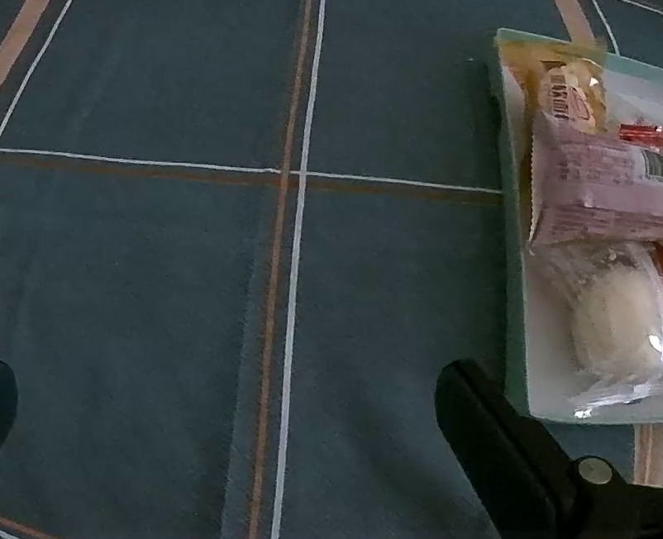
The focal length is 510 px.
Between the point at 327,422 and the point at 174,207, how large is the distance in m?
0.138

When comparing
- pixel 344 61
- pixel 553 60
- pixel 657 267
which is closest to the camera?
pixel 657 267

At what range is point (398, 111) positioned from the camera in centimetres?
29.5

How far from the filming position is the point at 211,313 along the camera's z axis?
24.3cm

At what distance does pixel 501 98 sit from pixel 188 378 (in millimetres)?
230

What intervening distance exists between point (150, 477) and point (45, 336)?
0.300ft

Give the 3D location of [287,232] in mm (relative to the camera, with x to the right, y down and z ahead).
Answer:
(-23, -19, 262)

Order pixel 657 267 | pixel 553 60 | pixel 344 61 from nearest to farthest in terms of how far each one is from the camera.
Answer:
pixel 657 267
pixel 553 60
pixel 344 61

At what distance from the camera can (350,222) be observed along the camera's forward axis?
0.266 metres

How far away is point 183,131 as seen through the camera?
28.0 centimetres

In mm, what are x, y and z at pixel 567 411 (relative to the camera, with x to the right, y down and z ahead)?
(123, 73, 234)

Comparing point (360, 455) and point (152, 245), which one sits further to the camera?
point (152, 245)

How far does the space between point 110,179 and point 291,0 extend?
185 millimetres

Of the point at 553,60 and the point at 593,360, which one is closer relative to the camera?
the point at 593,360

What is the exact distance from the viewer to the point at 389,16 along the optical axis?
0.326 metres

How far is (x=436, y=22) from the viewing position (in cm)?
32.7

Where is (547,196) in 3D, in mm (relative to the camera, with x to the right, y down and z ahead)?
(103, -31, 222)

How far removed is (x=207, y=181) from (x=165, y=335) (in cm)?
8.8

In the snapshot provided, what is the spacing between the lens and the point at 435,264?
0.855 ft

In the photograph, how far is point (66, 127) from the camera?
0.909 feet

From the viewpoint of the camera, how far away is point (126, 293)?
0.242 metres

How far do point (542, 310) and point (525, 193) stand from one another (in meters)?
0.060
